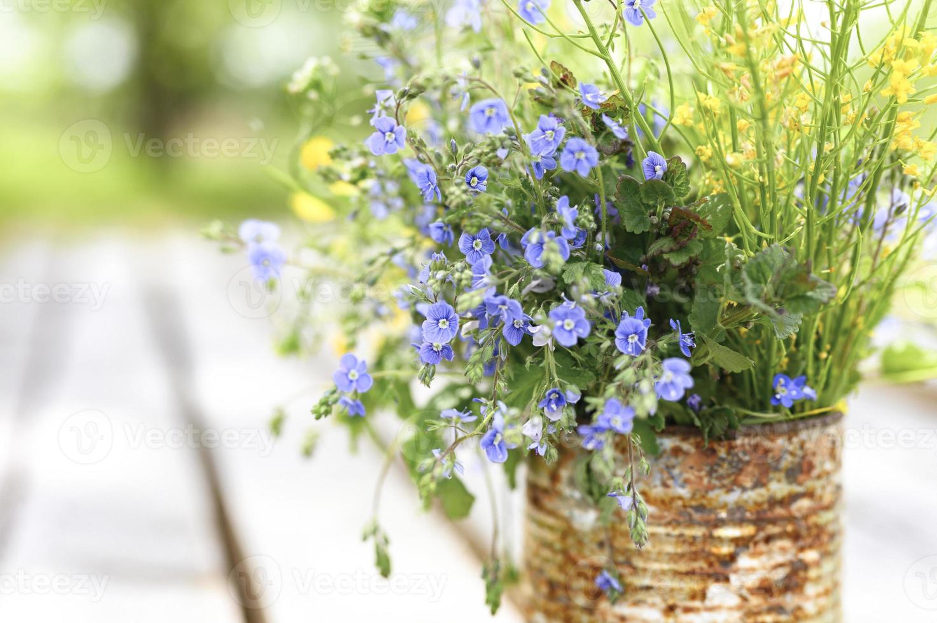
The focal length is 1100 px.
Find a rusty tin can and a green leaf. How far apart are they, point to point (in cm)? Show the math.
Rusty tin can: pixel (699, 531), depth ~ 29.7 cm
Green leaf: pixel (631, 205), depth ~ 27.4 cm
Gap across the image ~ 8.9 cm
Depth gap = 29.7 - 27.4 = 2.3 cm
Straight-line distance = sqrt(gap across the image**2 + depth gap**2) = sqrt(8.9**2 + 2.3**2) = 9.2 cm
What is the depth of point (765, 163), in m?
0.264
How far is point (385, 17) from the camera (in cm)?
33.4
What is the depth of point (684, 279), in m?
0.284
